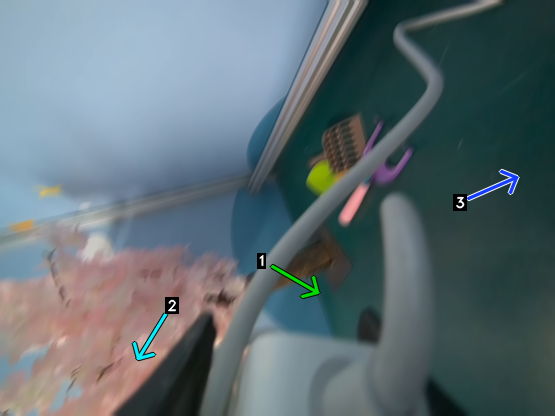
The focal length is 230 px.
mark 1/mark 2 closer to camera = mark 2
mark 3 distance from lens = 22.8 centimetres
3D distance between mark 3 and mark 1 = 56.0 centimetres
